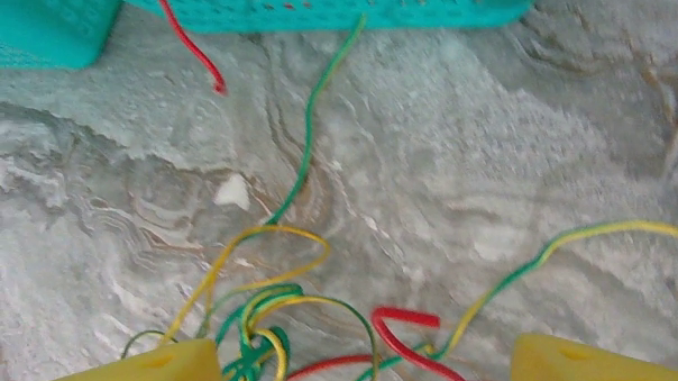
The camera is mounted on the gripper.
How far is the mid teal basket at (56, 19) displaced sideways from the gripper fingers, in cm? 17.6 left
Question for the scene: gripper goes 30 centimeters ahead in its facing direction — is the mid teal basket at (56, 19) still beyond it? no
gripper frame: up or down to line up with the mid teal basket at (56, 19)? up
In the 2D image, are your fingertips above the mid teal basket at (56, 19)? no
